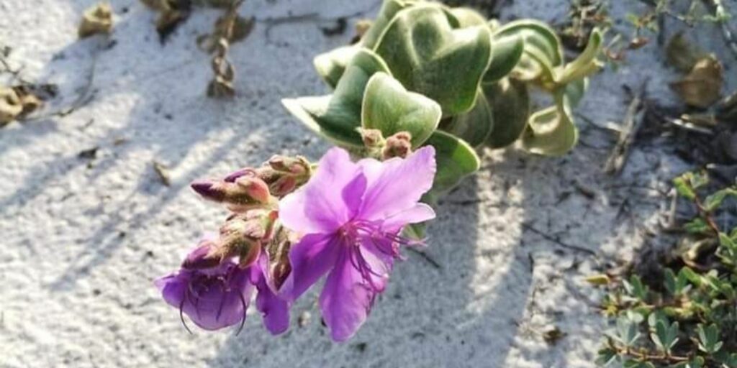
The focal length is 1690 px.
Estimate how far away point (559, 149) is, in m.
0.616
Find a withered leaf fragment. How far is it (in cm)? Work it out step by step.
Location: (226, 31)
Edge pixels: (197, 44), (252, 19)
Size in the image = √((252 - 197)² + (44 - 19)²) = 60 px
True size ≈ 2.5 cm
Distance = focal length × true size / size in the image = 1690 × 2.5 / 60 = 70.4 cm
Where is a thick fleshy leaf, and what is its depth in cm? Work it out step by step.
Location: (436, 56)
Edge pixels: (389, 24), (478, 85)
Size in the image = √((478 - 389)² + (85 - 24)²) = 108 px
True size ≈ 3.7 cm
Distance = focal length × true size / size in the image = 1690 × 3.7 / 108 = 57.9 cm
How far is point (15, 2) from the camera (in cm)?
70.8
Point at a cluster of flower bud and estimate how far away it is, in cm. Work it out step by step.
Location: (256, 185)
Edge pixels: (201, 195), (311, 170)
Size in the image = √((311 - 201)² + (195 - 170)²) = 113 px
True size ≈ 3.2 cm
Distance = focal length × true size / size in the image = 1690 × 3.2 / 113 = 47.9 cm
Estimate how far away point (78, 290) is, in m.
0.604
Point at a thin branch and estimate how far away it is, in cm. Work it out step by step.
Location: (626, 134)
Edge pixels: (612, 175), (646, 81)
Size in the image = √((646 - 612)² + (175 - 81)²) = 100 px
True size ≈ 3.8 cm
Distance = focal length × true size / size in the image = 1690 × 3.8 / 100 = 64.2 cm
